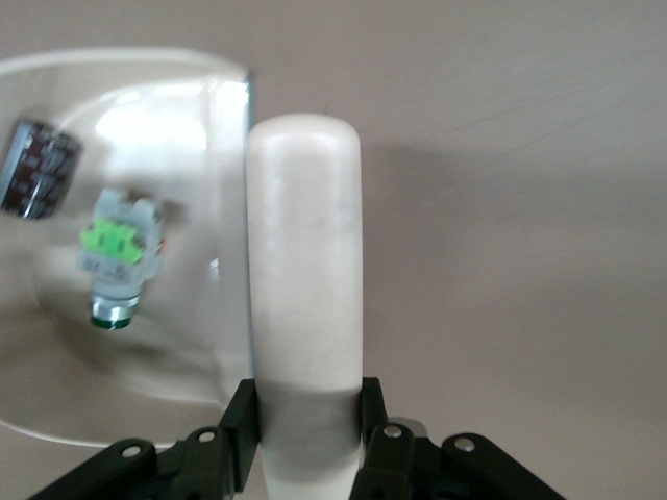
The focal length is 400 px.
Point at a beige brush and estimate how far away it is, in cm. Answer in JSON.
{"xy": [304, 271], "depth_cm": 13.2}
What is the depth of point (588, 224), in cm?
22.9
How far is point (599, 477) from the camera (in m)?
0.27
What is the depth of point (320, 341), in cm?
13.5
